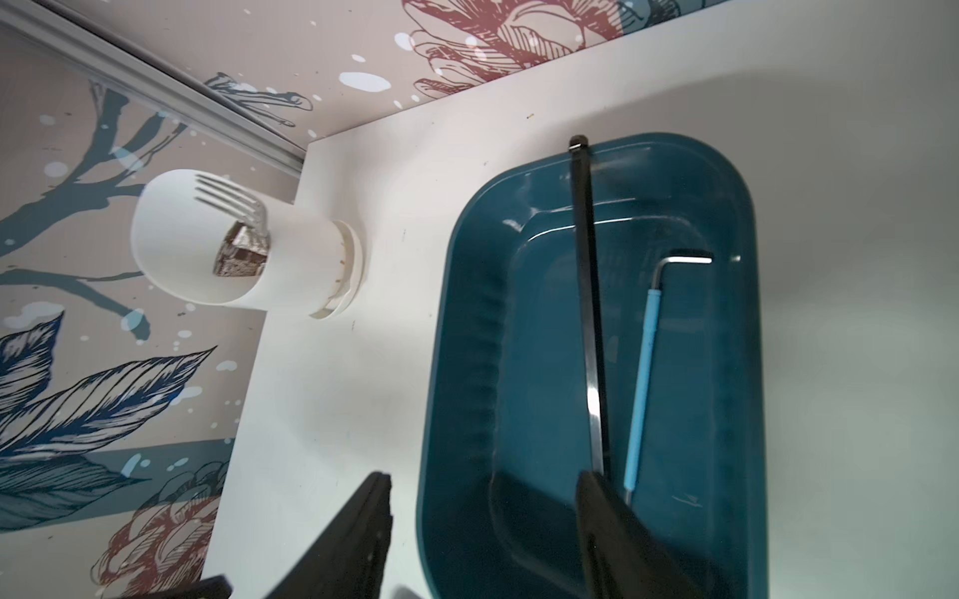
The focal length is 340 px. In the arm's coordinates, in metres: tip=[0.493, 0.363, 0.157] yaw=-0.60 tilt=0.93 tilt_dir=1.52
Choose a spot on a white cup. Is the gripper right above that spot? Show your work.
White cup: pixel (307, 281)
Going straight down, the gripper lands at: (607, 447)
Error right in the picture ≈ -0.269 m
Error up in the picture ≈ 0.133 m
Picture right, in the arm's axes = (cos(yaw), sin(yaw)) = (cos(-0.60), sin(-0.60)) = (0.825, -0.565)
Picture up, in the arm's axes = (-sin(yaw), cos(yaw)) = (0.565, 0.825)
Move = error right × picture right + error up × picture up = -0.269 × (0.825, -0.565) + 0.133 × (0.565, 0.825) = (-0.147, 0.262) m
Goal = tip + move = (0.493, 0.363) + (-0.147, 0.262) = (0.346, 0.625) m
Length of the move = √((-0.147)² + 0.262²) = 0.300 m
Lined up (within 0.02 m)? 0.300 ≥ 0.02, so no
